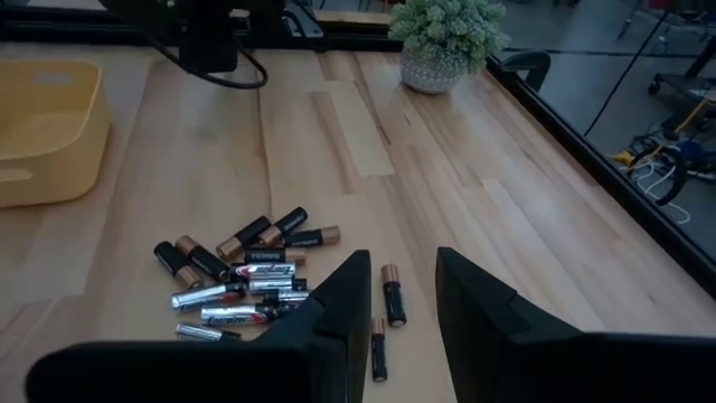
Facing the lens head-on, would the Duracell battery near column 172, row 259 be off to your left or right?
right
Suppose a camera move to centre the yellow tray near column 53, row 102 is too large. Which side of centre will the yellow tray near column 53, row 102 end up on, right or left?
right
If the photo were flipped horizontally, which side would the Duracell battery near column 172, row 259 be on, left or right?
right
